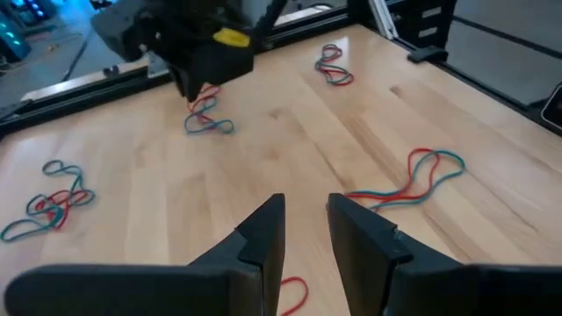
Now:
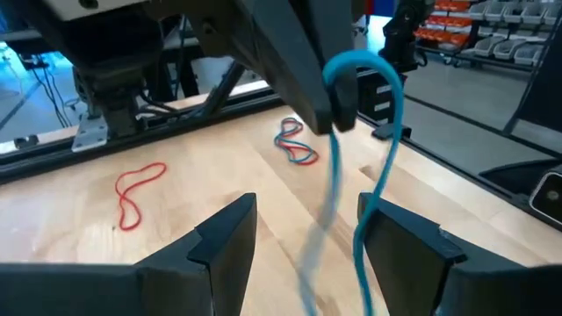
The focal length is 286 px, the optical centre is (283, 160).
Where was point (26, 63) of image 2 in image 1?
[94, 2]
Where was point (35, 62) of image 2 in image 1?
[100, 1]
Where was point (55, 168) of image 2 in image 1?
[137, 92]
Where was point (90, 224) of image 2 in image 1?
[170, 131]
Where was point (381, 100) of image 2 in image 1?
[427, 26]
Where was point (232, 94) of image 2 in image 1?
[276, 24]
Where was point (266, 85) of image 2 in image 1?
[309, 14]
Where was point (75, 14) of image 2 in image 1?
out of view
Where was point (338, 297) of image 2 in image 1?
[357, 179]
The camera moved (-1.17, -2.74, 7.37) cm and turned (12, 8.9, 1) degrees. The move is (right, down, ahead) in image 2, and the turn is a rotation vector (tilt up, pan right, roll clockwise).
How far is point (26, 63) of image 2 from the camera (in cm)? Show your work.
Match in image 1: (94, 2)
Lens distortion: small
Without the rotation = (94, 2) rotated by (-12, -8.9, -1) degrees = (42, 63)
Shift in x = 42 - 26 = 16 px
Pixels from centre = 42 - 283 = -241 px
Depth = (focal length * move right - pixels from centre * move ahead) / shift = (286 * (-1.17) - (-241) * 7.37) / 16 = (-334.62 - (-1776.17)) / 16 = 1441.55 / 16 = 90.1 cm
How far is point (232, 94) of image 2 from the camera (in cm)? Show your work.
Match in image 1: (276, 24)
Lens distortion: small
Without the rotation = (276, 24) rotated by (-12, -8.9, -1) degrees = (231, 91)
Shift in y = 91 - 94 = -3 px, too small to triangulate
Estimated depth: about 59.0 cm
